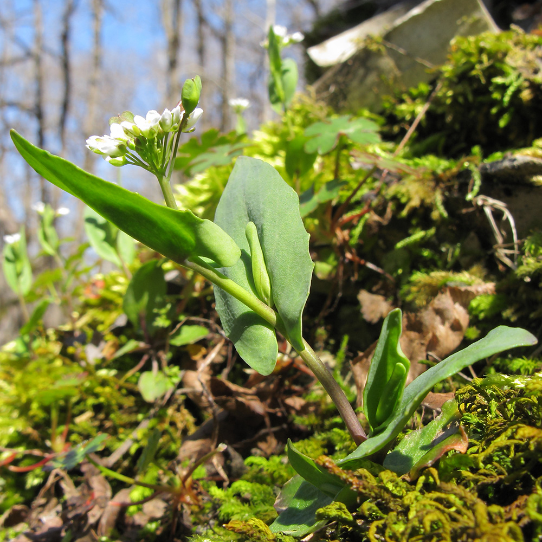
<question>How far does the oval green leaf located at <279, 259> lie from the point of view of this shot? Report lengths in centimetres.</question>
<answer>Roughly 8.5 centimetres</answer>
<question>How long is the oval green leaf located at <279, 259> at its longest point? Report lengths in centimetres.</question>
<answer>Roughly 3.7 centimetres</answer>
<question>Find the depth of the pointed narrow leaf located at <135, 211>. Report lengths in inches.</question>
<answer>Roughly 3.0 inches</answer>
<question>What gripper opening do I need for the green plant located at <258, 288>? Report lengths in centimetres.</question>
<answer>Roughly 7.0 centimetres</answer>
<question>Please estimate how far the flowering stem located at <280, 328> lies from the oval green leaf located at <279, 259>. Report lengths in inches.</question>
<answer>Roughly 0.5 inches</answer>
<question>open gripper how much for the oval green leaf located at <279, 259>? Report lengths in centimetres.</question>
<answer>Roughly 1.5 centimetres</answer>
